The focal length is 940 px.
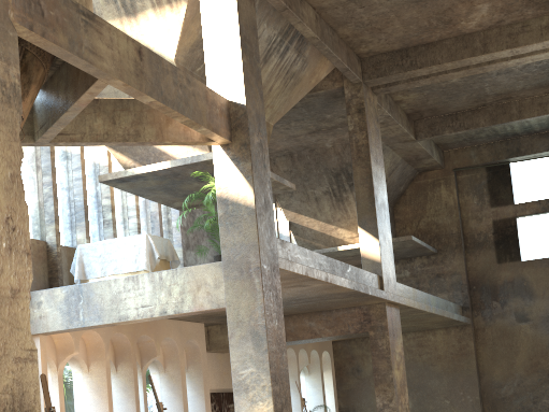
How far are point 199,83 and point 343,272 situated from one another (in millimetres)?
6065

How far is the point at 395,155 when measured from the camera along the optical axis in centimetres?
2768

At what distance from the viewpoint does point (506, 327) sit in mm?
28540

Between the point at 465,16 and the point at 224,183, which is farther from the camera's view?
the point at 465,16

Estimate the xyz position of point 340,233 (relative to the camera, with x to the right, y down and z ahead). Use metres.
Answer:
(1.94, 0.84, 28.03)

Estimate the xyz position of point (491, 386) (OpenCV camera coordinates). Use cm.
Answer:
(664, 551, 2839)

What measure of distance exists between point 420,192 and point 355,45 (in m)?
10.1

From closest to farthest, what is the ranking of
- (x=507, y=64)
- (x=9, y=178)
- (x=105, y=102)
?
(x=9, y=178), (x=105, y=102), (x=507, y=64)

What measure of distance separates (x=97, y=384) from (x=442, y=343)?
14461 mm

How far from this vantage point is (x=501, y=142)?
29294 millimetres

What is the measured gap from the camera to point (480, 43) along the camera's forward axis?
67.5 feet

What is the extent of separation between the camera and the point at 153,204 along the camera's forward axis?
20.7 meters

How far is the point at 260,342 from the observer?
1347cm

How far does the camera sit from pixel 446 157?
29.9 m

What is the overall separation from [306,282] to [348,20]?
6089mm

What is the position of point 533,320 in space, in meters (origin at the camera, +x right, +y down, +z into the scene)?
(7.84, 3.44, 28.28)

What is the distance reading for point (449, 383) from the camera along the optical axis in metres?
28.6

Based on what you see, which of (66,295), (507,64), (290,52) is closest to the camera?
(66,295)

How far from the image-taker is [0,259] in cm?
726

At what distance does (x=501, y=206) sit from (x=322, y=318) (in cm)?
1059

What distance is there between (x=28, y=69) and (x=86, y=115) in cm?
260

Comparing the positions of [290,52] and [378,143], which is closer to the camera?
[290,52]

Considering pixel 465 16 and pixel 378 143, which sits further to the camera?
pixel 378 143
